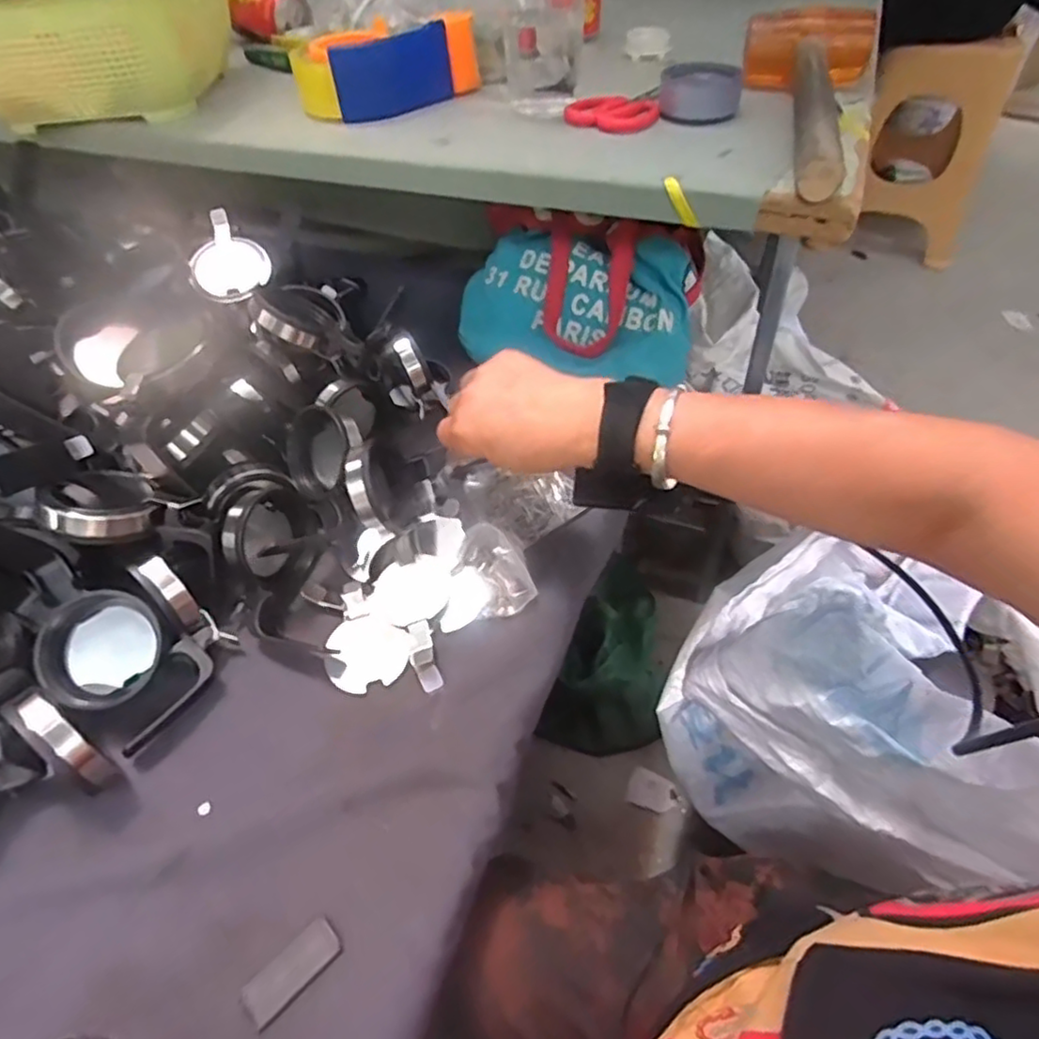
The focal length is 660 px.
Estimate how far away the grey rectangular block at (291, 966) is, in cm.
33.9
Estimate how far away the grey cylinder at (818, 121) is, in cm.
50.7
